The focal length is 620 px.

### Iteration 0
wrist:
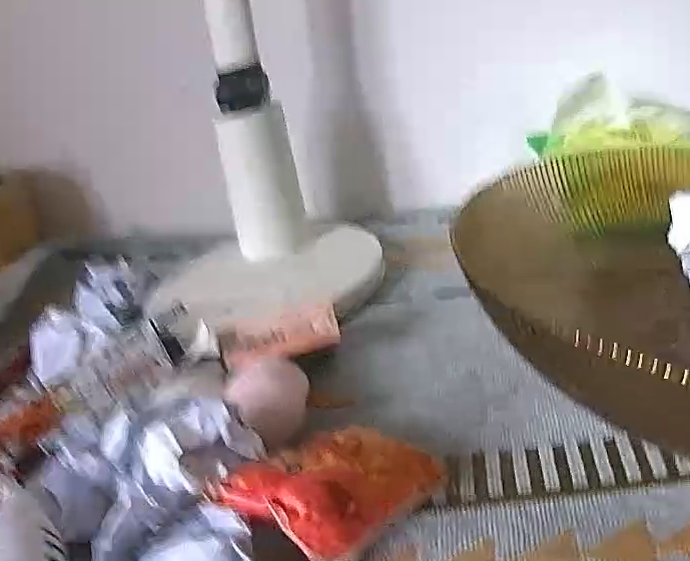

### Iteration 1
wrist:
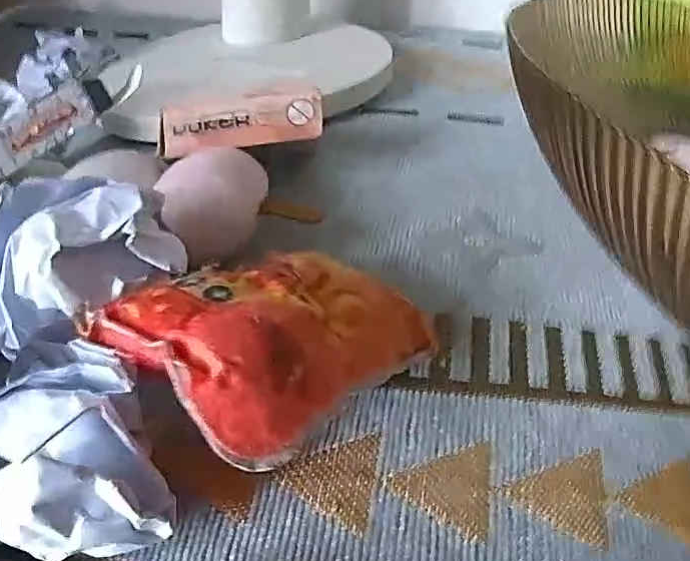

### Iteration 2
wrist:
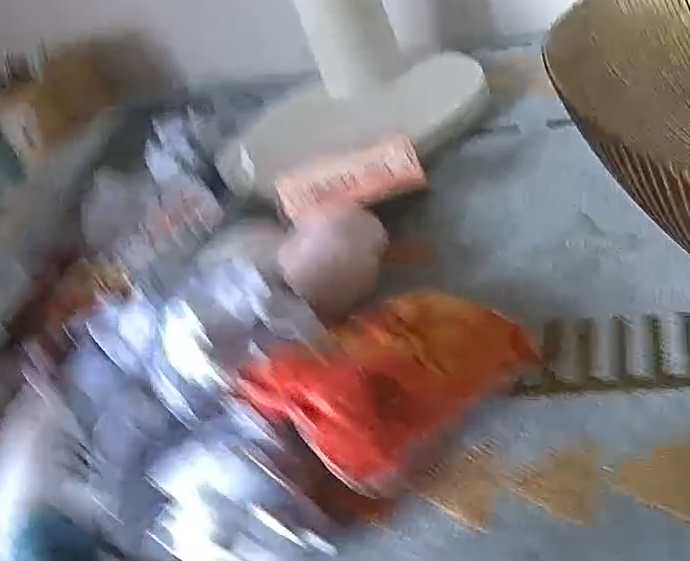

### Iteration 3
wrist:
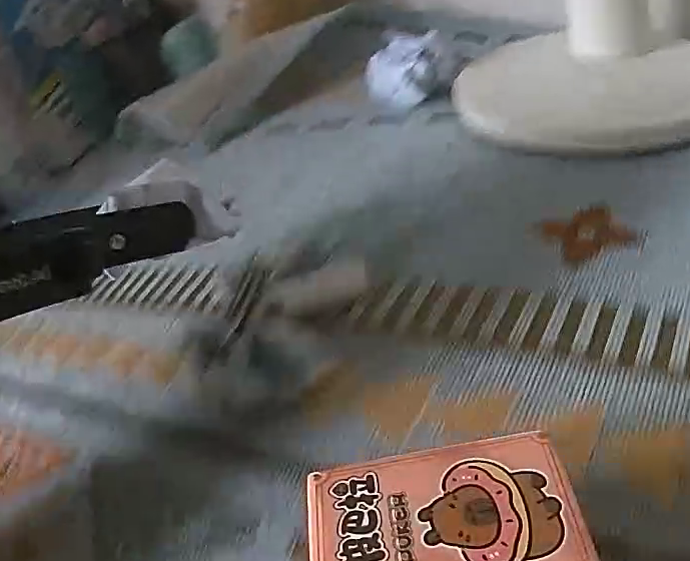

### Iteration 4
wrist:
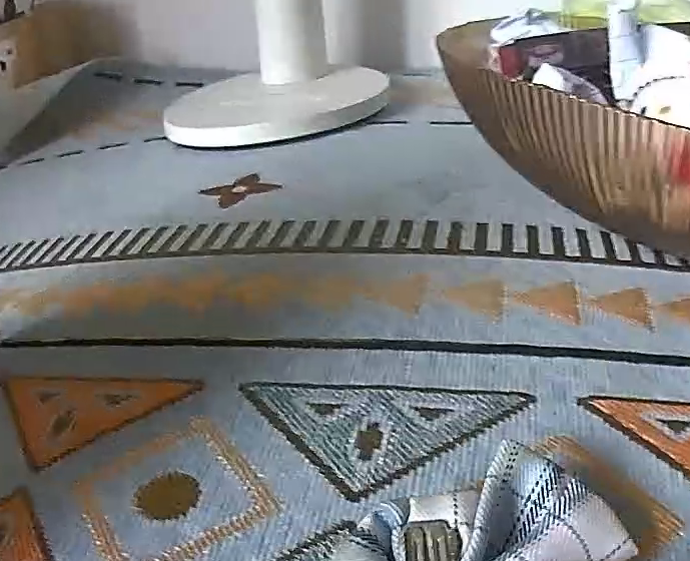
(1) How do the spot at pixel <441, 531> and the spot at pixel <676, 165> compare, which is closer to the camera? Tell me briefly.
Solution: The spot at pixel <441, 531> is closest.
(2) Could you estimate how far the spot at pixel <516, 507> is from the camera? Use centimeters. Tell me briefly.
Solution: About 11.5 centimetres from the camera.
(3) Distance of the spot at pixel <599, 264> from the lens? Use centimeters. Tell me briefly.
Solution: Roughly 22.4 centimetres.
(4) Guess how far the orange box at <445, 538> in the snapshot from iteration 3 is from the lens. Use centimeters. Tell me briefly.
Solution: Roughly 10.3 centimetres.
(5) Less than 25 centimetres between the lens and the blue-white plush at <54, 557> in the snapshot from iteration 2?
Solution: Yes
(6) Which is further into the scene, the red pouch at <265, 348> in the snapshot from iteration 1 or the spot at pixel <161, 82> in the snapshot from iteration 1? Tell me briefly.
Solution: Farther: the spot at pixel <161, 82> in the snapshot from iteration 1
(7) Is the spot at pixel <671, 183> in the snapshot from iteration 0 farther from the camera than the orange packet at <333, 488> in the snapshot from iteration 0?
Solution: Yes
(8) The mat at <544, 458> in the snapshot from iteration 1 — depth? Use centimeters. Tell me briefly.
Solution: That's 13.4 centimetres.
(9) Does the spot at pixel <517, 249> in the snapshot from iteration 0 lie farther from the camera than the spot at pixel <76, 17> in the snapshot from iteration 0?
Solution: No
